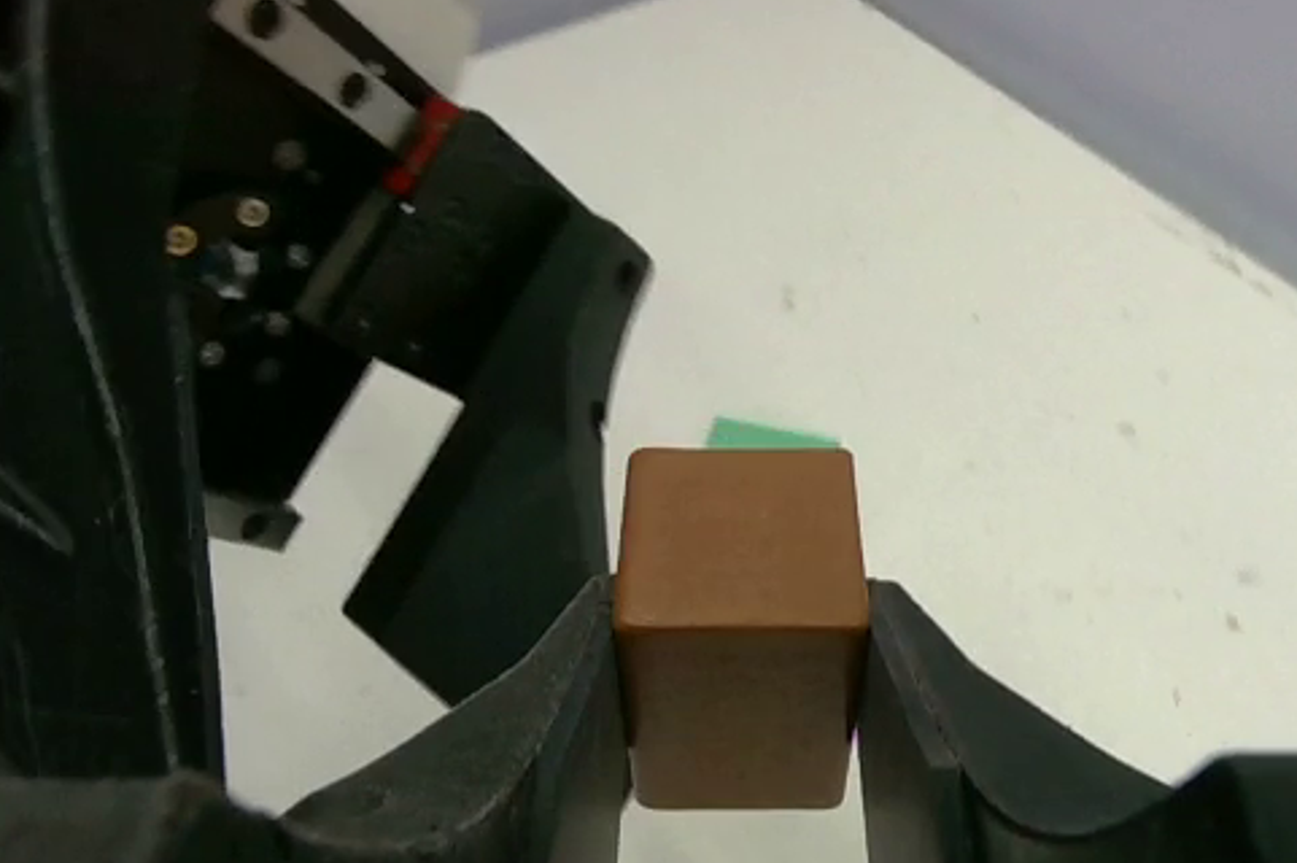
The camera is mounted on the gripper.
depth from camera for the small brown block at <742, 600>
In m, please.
Approximately 0.115 metres.

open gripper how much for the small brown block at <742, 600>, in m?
Maybe 0.028 metres.

